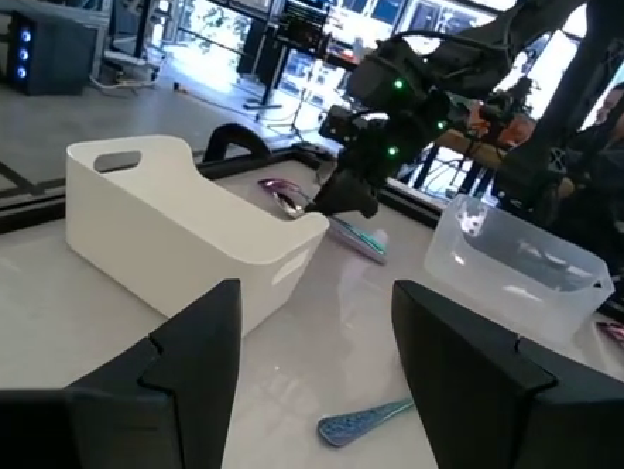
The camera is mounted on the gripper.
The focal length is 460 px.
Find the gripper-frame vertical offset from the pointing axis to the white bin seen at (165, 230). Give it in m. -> down 0.06
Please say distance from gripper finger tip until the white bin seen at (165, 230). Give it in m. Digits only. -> 0.23
